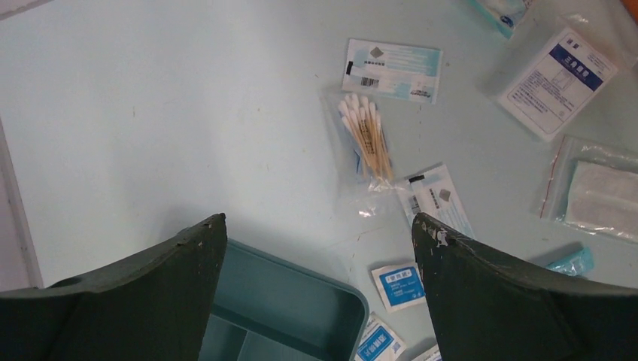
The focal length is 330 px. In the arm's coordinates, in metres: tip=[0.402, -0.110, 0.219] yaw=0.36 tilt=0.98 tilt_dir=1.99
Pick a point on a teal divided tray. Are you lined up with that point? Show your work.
Teal divided tray: pixel (289, 315)
Spot straight below the gripper: (338, 217)
Error right in the picture ≈ -0.054 m
Error up in the picture ≈ -0.104 m
Picture right, in the arm's axes = (cos(yaw), sin(yaw)) = (cos(0.36), sin(0.36)) = (0.936, 0.352)
Picture up, in the arm's axes = (-sin(yaw), cos(yaw)) = (-0.352, 0.936)
Move = error right * picture right + error up * picture up = -0.054 * (0.936, 0.352) + (-0.104) * (-0.352, 0.936) = (-0.014, -0.116) m
Goal = tip + move = (0.402, -0.110) + (-0.014, -0.116) = (0.388, -0.226) m
Length of the move = sqrt((-0.014)^2 + (-0.116)^2) = 0.117 m
Lined up (within 0.02 m)? 0.117 >= 0.02, so no
